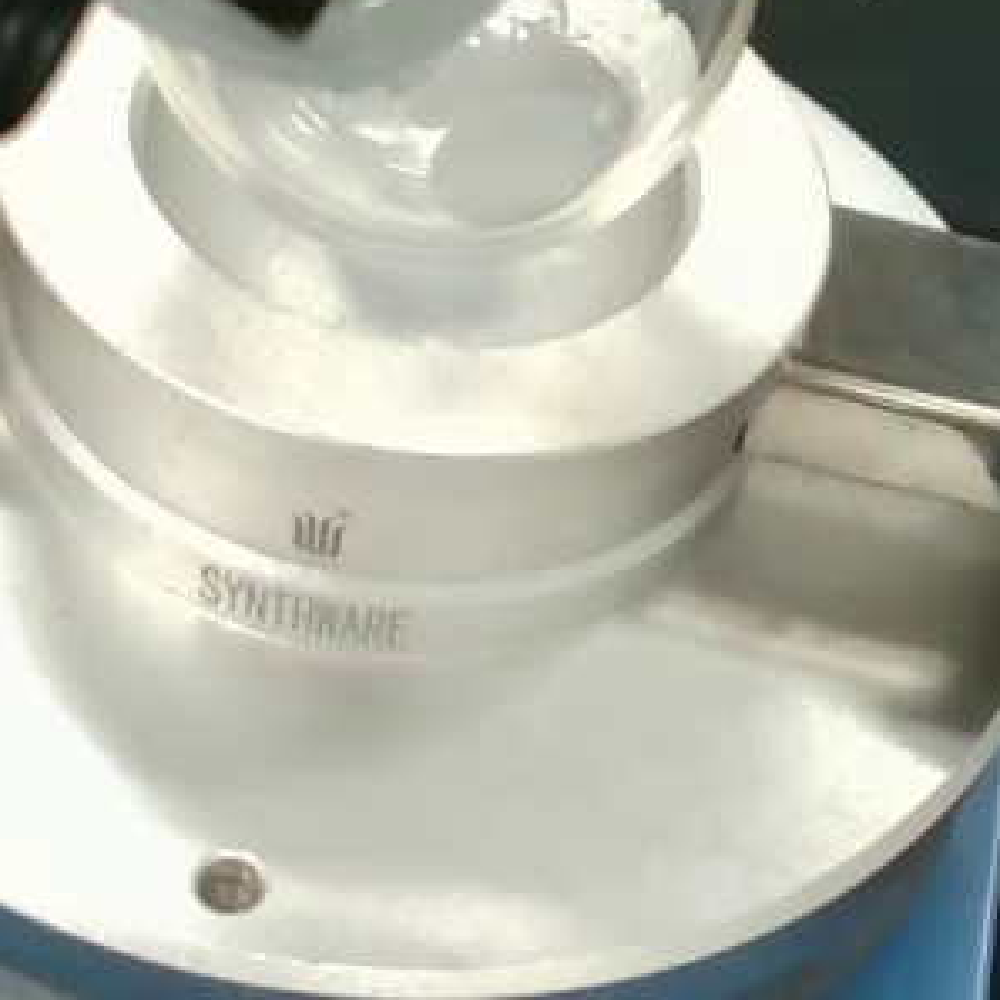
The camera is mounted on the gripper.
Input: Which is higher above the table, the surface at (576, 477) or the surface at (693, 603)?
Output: the surface at (576, 477)
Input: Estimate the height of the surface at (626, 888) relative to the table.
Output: about 8.9 centimetres
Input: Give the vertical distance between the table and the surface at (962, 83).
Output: about 0.0 centimetres
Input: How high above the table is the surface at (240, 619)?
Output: about 9.1 centimetres
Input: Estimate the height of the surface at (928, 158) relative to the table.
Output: about 0.0 centimetres
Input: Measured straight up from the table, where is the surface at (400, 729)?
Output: about 9.0 centimetres
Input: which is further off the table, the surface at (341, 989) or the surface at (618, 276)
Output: the surface at (618, 276)
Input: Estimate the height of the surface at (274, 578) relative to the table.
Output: about 9.8 centimetres
